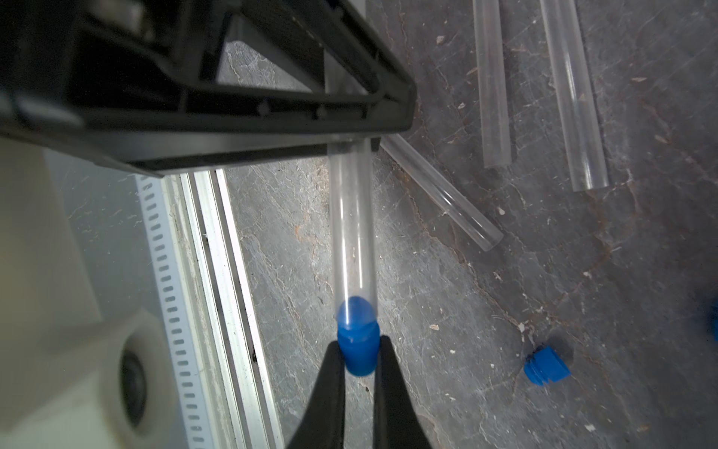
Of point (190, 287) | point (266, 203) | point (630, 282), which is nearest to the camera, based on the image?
point (630, 282)

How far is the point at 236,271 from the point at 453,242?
0.659 feet

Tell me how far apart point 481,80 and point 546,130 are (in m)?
0.049

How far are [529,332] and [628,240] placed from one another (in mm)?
74

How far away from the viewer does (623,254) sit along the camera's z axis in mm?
144

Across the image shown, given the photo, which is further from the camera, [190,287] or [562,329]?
[190,287]

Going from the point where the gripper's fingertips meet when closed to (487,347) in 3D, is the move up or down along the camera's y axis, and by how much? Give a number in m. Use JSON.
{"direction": "down", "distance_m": 0.032}

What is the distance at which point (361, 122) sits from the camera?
7.6 centimetres

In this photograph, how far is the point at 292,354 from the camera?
22.5 cm

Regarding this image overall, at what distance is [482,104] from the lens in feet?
0.539

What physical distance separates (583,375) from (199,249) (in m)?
0.325

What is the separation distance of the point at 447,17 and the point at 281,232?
19.7 cm

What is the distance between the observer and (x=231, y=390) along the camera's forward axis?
0.832ft

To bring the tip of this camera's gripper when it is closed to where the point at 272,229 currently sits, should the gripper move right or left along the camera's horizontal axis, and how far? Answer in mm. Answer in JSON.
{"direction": "left", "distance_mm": 73}

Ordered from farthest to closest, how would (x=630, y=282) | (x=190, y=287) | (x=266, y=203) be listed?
(x=190, y=287), (x=266, y=203), (x=630, y=282)

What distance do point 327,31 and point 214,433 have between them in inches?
13.82

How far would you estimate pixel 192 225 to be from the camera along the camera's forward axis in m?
0.264

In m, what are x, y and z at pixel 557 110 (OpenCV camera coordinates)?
(0.124, -0.060, 0.152)

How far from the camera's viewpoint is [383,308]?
194 millimetres

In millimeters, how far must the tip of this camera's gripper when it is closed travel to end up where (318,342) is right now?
133

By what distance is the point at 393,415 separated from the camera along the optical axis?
0.064 metres

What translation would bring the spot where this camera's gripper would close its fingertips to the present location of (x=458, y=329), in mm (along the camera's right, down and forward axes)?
(74, 23, 81)

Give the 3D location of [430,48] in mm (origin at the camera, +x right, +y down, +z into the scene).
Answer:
(54, -111, 176)

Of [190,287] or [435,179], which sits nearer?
[435,179]

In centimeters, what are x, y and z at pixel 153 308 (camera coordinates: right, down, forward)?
(-22.9, 9.8, 28.8)

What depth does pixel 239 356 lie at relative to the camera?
0.815 ft

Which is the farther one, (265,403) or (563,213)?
(265,403)
